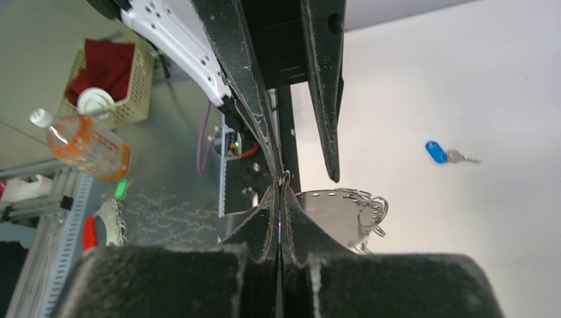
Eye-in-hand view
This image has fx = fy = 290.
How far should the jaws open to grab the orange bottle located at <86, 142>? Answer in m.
0.101 metres or so.
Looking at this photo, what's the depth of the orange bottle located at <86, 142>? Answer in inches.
The depth is 21.7 inches.
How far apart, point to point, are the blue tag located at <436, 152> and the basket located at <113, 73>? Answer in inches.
Roughly 31.8 inches.
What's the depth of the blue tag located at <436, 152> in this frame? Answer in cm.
Roughly 50.4 centimetres.
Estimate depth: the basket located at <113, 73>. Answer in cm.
76.5 centimetres, roughly.
